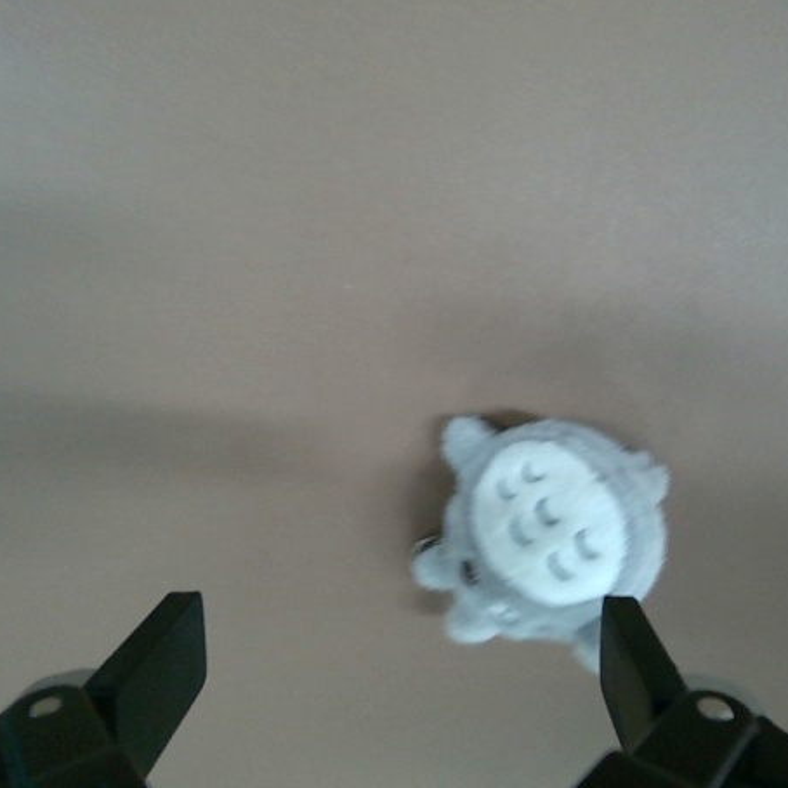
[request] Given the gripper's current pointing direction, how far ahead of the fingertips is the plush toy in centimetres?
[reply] 8.9
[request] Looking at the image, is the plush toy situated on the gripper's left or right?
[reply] right
